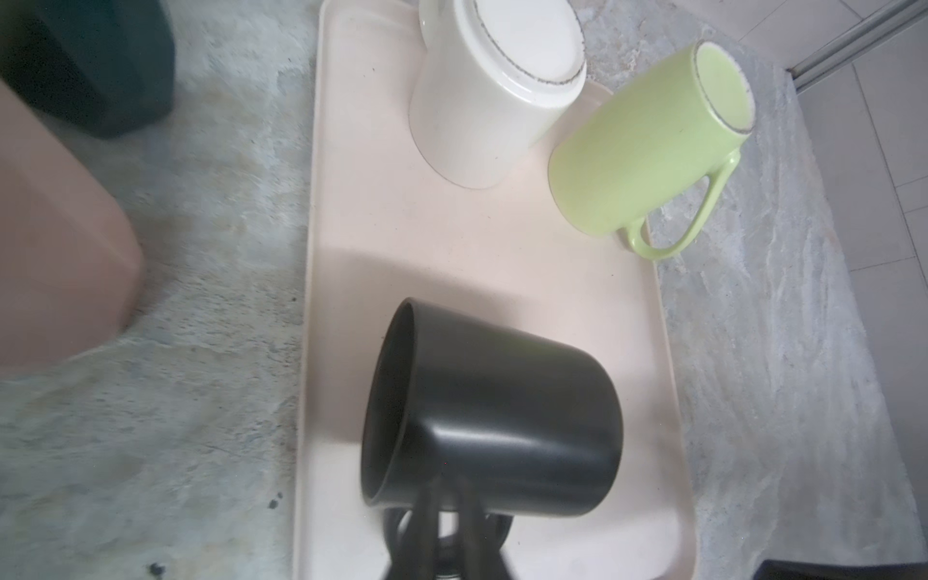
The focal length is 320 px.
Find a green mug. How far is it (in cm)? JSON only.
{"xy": [668, 131], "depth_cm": 18.9}
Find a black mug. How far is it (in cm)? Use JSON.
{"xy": [494, 405], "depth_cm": 11.9}
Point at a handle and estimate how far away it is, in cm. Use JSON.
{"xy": [720, 174], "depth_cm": 19.9}
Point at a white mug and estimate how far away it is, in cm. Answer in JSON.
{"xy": [504, 69], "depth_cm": 15.4}
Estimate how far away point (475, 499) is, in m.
0.085
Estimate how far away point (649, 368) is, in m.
0.264
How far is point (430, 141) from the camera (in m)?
0.208
